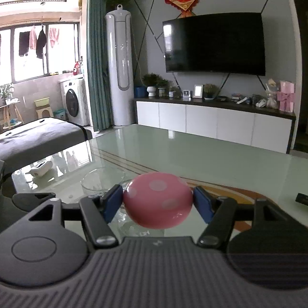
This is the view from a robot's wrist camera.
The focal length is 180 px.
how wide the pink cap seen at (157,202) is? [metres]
Somewhere near 0.050 m.
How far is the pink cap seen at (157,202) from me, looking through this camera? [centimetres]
The camera is 11.5 cm from the pink cap seen at (157,202).
